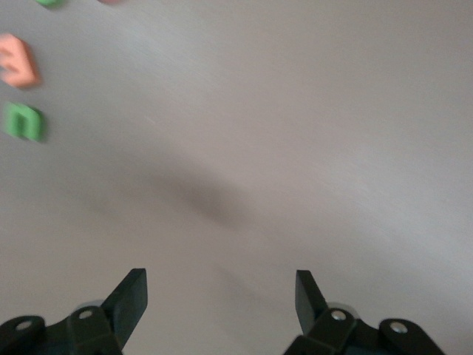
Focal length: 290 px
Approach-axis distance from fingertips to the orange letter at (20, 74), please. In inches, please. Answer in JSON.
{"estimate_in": 2.2}
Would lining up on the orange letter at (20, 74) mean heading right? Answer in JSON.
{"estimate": false}
